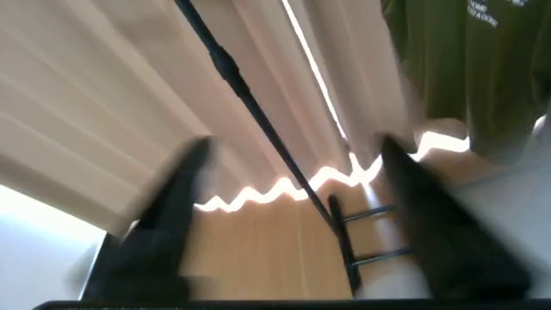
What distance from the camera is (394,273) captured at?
91.0 centimetres

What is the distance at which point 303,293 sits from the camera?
1.001 metres

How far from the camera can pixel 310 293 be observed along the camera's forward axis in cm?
99.1

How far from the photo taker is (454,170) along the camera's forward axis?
97.9cm

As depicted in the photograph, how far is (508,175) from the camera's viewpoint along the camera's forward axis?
898 millimetres

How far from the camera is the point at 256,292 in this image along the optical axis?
1067 millimetres
